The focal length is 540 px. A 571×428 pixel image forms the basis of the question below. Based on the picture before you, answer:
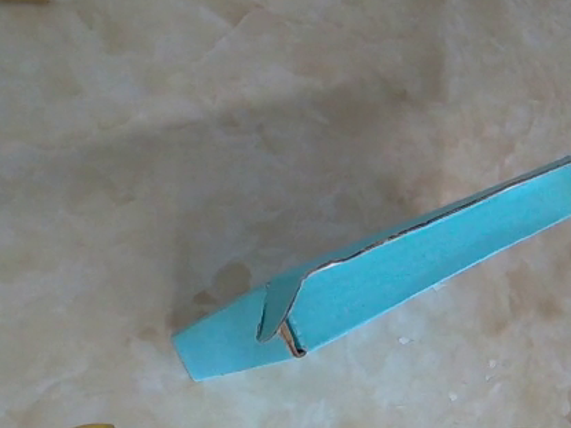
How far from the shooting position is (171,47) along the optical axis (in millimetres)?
353

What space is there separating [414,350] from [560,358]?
0.492ft

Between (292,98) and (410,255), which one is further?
(292,98)

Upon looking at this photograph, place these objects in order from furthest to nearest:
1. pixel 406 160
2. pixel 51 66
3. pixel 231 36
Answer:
pixel 406 160 → pixel 231 36 → pixel 51 66

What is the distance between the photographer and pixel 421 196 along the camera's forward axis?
40.9 cm

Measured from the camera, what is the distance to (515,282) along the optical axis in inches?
16.72

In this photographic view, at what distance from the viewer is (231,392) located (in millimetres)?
299

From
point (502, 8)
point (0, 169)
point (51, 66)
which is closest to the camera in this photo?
point (0, 169)

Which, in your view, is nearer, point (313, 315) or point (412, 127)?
point (313, 315)

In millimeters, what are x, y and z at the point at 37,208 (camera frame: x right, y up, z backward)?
(-128, 2, -287)

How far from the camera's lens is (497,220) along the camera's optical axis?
239 mm

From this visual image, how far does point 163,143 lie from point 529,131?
339 mm

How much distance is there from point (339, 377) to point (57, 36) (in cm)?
26.1

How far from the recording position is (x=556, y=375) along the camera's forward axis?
0.41 meters

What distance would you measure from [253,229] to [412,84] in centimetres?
19.5

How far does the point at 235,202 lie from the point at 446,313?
173 mm

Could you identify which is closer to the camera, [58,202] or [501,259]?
[58,202]

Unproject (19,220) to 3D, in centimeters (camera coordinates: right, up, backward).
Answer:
(-13.5, -0.4, -28.1)

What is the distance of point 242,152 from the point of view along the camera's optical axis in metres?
0.35

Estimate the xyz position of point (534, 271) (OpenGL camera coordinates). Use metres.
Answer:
(0.207, -0.048, -0.439)

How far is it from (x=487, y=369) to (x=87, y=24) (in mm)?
353

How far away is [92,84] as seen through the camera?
32.2 cm

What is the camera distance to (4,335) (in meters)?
0.26
